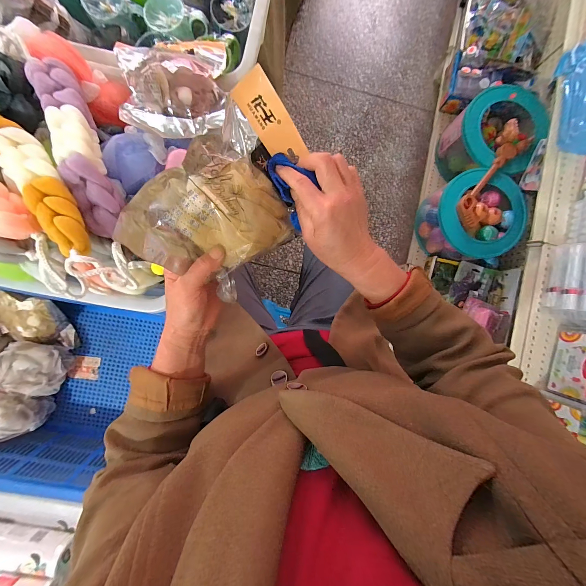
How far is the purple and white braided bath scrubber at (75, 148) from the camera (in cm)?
36.2
